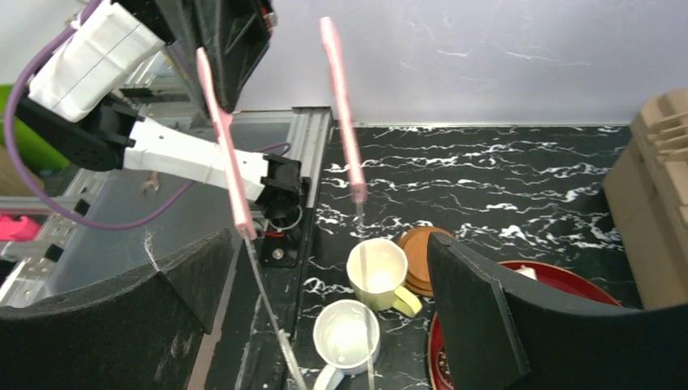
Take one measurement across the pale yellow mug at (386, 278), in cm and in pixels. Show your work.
Actual size ≈ 7.4 cm
Edge pixels: (353, 289), (405, 273)
Size in the image = √((405 − 353)² + (289 − 273)²) = 54 px
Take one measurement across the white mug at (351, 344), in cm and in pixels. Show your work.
Actual size ≈ 8.4 cm
Edge pixels: (315, 344), (379, 344)
Size in the image = 379 − 315 = 64 px
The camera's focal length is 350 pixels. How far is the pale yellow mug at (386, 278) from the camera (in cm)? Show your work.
Distance from the camera = focal length × actual size ÷ size in the image = 350 × 7.4 ÷ 54 = 48.0 cm
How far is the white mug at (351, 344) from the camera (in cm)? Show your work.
Distance from the camera = focal length × actual size ÷ size in the image = 350 × 8.4 ÷ 64 = 45.9 cm
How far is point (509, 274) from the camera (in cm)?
9.5
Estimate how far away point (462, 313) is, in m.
0.107
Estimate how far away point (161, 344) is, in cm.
9.2
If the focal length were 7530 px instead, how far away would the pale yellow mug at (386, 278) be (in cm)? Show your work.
Distance from the camera = focal length × actual size ÷ size in the image = 7530 × 7.4 ÷ 54 = 1031.9 cm
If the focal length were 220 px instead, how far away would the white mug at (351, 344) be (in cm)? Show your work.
Distance from the camera = focal length × actual size ÷ size in the image = 220 × 8.4 ÷ 64 = 28.9 cm
